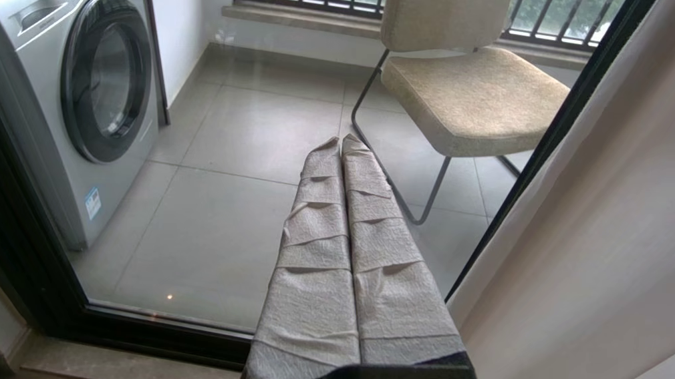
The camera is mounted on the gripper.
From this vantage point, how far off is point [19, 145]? About 87 centimetres.
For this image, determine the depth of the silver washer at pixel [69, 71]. Approximately 94 centimetres.
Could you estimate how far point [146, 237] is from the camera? I'd say 133 centimetres.
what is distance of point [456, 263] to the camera Approximately 145 centimetres.
